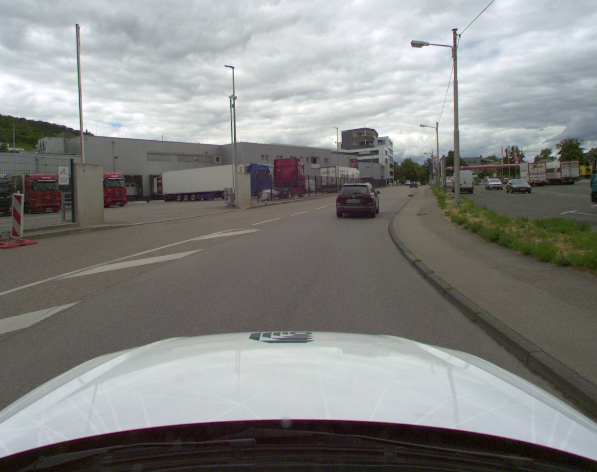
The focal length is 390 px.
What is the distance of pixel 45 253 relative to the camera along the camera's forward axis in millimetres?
8166

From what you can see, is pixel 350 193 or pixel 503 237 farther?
pixel 350 193

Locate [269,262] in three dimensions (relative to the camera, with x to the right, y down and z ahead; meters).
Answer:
(-0.61, 0.49, 7.70)

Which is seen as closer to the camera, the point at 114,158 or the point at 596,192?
the point at 596,192

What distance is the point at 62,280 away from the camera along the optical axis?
6098 millimetres

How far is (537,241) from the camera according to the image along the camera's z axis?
25.1 ft

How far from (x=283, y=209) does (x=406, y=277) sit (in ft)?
56.8

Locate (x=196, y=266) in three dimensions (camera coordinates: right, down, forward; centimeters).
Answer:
(-199, 55, 740)

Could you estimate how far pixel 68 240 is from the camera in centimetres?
1001

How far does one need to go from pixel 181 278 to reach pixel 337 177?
4601 centimetres

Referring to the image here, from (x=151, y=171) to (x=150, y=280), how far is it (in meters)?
60.8

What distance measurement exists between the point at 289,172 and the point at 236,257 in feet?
97.6

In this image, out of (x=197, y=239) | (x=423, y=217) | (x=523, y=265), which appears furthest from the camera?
(x=423, y=217)

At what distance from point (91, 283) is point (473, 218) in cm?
1132

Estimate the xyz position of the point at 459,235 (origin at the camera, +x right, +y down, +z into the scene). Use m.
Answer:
(4.06, -0.06, 10.15)

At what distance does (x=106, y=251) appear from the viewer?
28.6 ft

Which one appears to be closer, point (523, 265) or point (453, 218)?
point (523, 265)

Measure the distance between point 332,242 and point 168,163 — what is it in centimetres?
6005

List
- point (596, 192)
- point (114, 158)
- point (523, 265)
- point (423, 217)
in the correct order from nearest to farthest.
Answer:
1. point (523, 265)
2. point (423, 217)
3. point (596, 192)
4. point (114, 158)

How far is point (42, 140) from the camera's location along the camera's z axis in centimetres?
5233

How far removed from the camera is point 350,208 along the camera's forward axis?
57.1 feet

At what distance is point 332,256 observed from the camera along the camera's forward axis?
8.27 m

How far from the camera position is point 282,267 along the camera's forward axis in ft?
23.6
